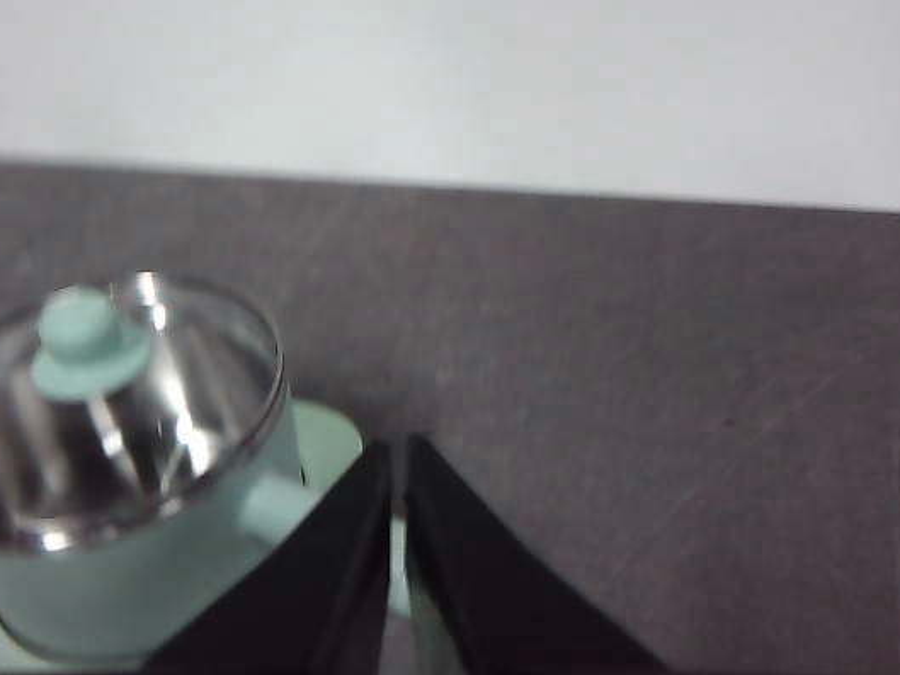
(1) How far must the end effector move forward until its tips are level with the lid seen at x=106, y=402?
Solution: 18.5 centimetres.
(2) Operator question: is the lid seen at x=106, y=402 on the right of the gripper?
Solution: Nope.
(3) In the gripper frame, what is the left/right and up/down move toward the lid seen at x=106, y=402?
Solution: 12.4 centimetres to the left; 9.7 centimetres down.
